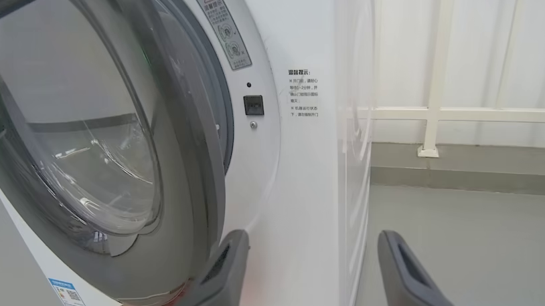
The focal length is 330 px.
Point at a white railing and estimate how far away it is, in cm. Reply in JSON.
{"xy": [524, 115], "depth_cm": 101.5}
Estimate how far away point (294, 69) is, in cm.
31.3
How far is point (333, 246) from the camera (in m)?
0.398
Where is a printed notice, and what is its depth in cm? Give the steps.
Position in the image: (304, 94)
Endpoints: (302, 69), (304, 118)
Size in pixels = sqrt((304 - 302)^2 + (118 - 69)^2) = 49 px
Physical size: about 4.7 cm
Depth = focal length * physical size / size in pixels = 330 * 4.7 / 49 = 31.7 cm
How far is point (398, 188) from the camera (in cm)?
112.0
